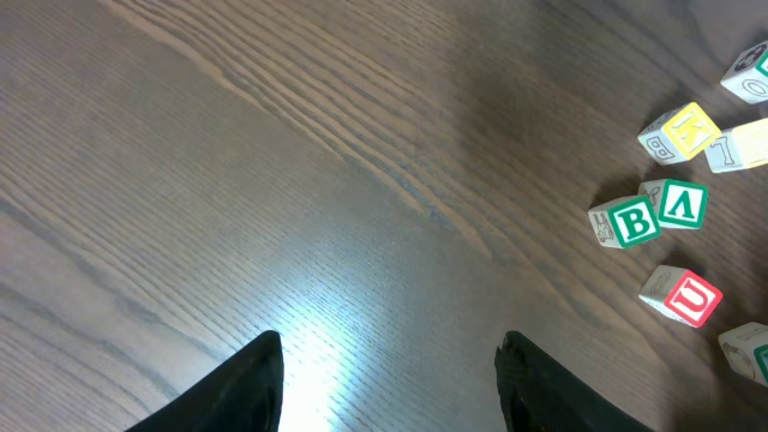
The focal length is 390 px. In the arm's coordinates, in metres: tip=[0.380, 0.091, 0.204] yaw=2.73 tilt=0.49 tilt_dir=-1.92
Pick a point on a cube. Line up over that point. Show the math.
Cube: pixel (678, 136)
Where the gripper would land: (394, 268)
Gap right in the image ~ 0.197 m
Gap up in the image ~ 0.097 m
Image right, in the arm's axes = (cos(yaw), sin(yaw)) = (cos(2.73), sin(2.73)) = (-0.916, 0.400)
Image up, in the arm's axes = (-sin(yaw), cos(yaw)) = (-0.400, -0.916)
Move = gap right * image right + gap up * image up = 0.197 * (-0.916, 0.400) + 0.097 * (-0.400, -0.916) = (-0.219, -0.010) m
New position = tip + move = (0.380, 0.091) + (-0.219, -0.010) = (0.161, 0.081) m
Distance to move = sqrt((-0.219)**2 + (-0.010)**2) = 0.219 m
Lined up before moving (within 0.02 m)? 0.219 >= 0.02, so no
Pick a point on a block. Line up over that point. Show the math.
Block: pixel (742, 341)
Where the gripper would land: (394, 268)
Gap right in the image ~ 0.249 m
Gap up in the image ~ -0.047 m
Image right, in the arm's axes = (cos(yaw), sin(yaw)) = (cos(2.73), sin(2.73)) = (-0.916, 0.400)
Image up, in the arm's axes = (-sin(yaw), cos(yaw)) = (-0.400, -0.916)
Move = gap right * image right + gap up * image up = 0.249 * (-0.916, 0.400) + (-0.047) * (-0.400, -0.916) = (-0.209, 0.143) m
New position = tip + move = (0.380, 0.091) + (-0.209, 0.143) = (0.171, 0.234) m
Distance to move = sqrt((-0.209)**2 + 0.143**2) = 0.253 m
Lined up before moving (within 0.02 m)? 0.253 >= 0.02, so no
